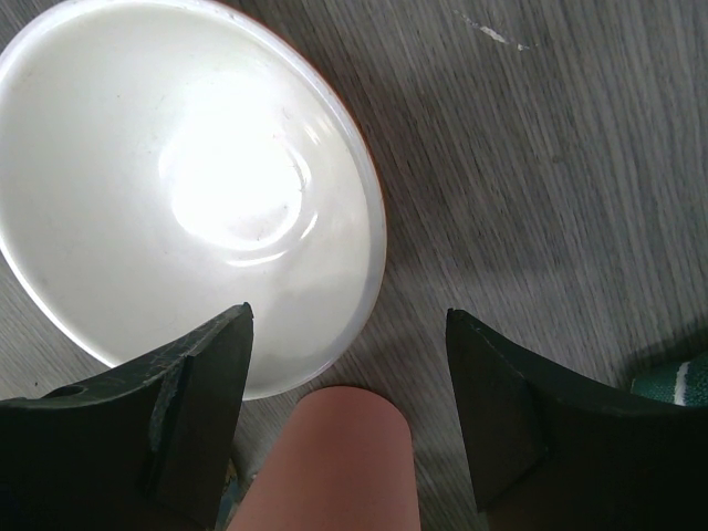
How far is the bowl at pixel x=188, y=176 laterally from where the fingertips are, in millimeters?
59 mm to the left
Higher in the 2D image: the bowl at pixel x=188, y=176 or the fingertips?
the bowl at pixel x=188, y=176
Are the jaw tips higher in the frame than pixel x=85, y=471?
yes
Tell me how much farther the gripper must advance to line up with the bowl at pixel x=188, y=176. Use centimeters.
approx. 4.5 cm
